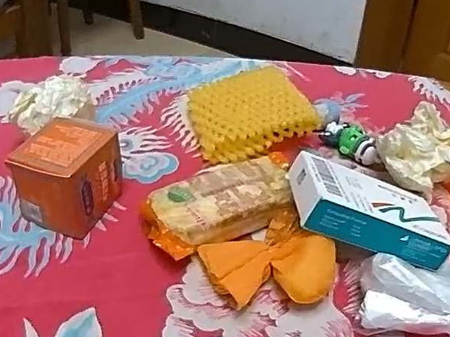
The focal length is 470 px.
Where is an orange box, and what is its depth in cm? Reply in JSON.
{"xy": [68, 167], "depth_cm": 22.7}
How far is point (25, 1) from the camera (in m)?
1.037
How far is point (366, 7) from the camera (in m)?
1.340
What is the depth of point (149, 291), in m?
0.228
